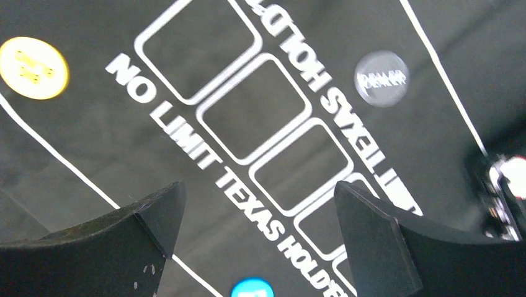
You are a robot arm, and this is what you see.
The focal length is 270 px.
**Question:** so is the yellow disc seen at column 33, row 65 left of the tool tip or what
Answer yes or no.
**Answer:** Yes.

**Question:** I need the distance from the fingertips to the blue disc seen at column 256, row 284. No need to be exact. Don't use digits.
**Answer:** Twenty-two centimetres.

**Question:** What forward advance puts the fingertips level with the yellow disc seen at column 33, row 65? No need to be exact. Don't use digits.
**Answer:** Thirteen centimetres.

